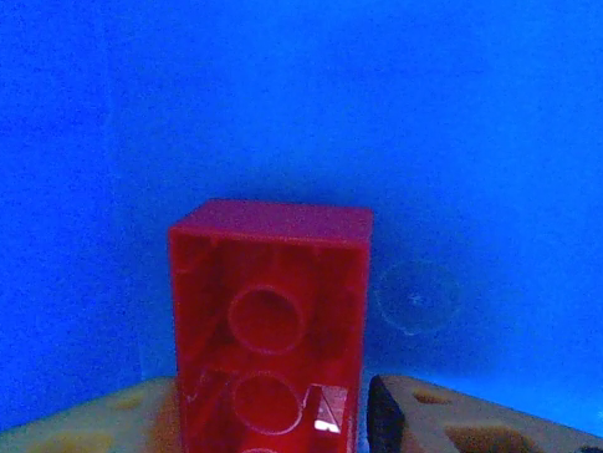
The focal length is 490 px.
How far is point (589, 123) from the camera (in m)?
0.083
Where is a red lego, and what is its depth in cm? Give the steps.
Pixel: (270, 278)
Opposite edges: (178, 357), (361, 357)
Size in pixels = 361 - 178 = 183 px
Actual size ≈ 2.9 cm
Distance from the camera = focal length × actual size / size in pixels = 490 × 2.9 / 183 = 7.8 cm
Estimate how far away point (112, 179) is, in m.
0.103
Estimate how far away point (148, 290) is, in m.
0.111
